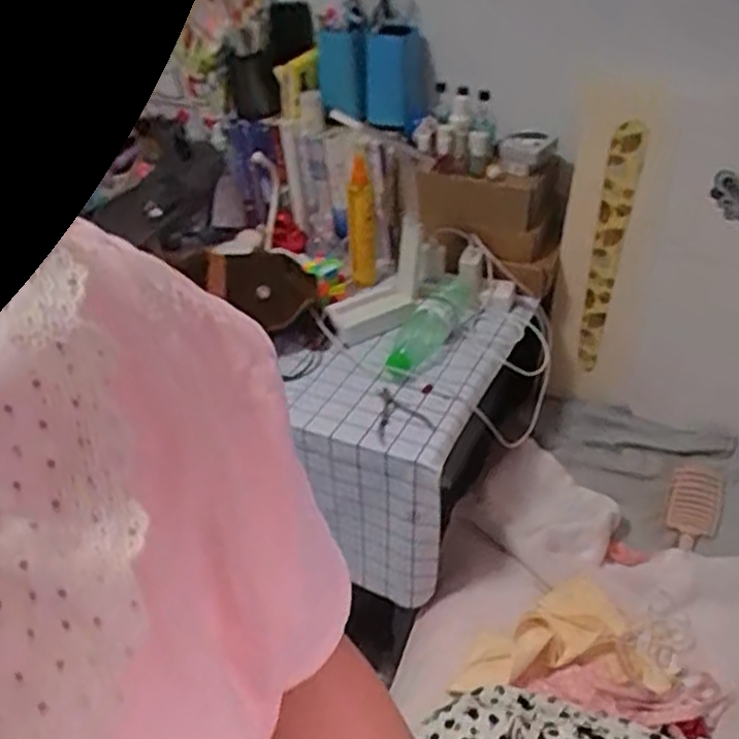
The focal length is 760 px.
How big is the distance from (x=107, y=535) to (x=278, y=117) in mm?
1102

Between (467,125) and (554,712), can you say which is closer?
(554,712)

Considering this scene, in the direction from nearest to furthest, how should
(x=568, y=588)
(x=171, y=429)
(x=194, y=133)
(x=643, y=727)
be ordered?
(x=171, y=429), (x=643, y=727), (x=568, y=588), (x=194, y=133)

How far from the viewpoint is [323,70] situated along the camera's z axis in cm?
122.6

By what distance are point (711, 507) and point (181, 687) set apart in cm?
105.7

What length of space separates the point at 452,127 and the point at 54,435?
1.05m

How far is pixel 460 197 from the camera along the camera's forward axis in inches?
48.26

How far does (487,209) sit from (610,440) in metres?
0.43

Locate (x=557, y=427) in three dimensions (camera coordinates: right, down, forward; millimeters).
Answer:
(324, 100, 1303)

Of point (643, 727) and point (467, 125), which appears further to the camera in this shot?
point (467, 125)

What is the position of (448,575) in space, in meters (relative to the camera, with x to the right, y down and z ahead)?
(0.114, 0.297, 1.091)

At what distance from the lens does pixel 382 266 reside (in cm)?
125.0

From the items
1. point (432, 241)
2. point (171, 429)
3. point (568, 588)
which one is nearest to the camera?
point (171, 429)

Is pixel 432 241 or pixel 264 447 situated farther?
pixel 432 241

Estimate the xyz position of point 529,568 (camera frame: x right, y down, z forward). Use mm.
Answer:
(221, 273, 1041)

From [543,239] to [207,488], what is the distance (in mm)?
973

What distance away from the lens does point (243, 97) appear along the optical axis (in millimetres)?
1209

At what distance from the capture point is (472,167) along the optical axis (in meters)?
1.16

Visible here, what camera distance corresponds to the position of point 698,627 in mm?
966

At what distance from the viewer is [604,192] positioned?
115.6 centimetres

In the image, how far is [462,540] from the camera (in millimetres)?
1102

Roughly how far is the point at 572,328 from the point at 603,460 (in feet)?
0.74

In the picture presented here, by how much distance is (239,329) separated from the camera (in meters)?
0.28
